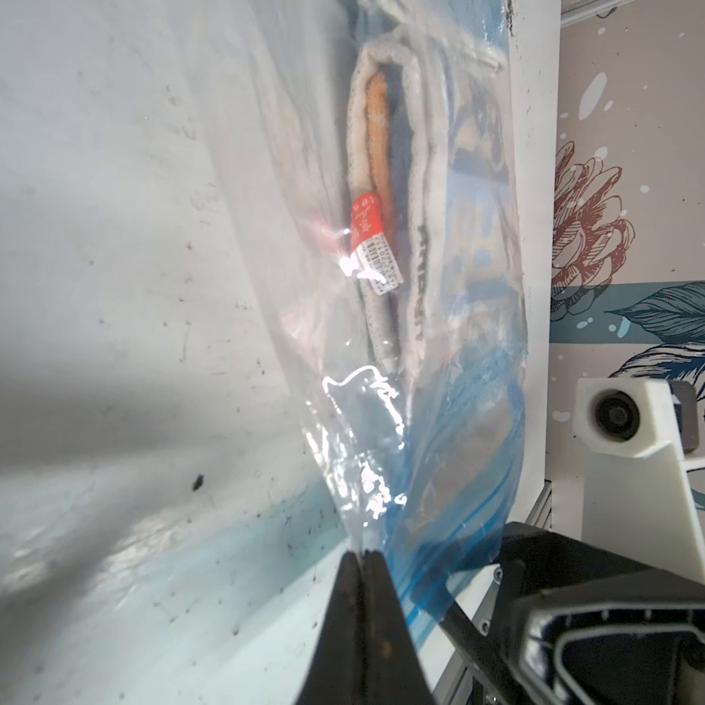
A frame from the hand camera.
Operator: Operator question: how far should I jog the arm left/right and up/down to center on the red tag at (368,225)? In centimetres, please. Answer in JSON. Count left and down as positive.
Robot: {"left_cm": 0, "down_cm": -6}
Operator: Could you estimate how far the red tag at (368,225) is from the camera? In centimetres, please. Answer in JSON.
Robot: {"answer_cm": 15}
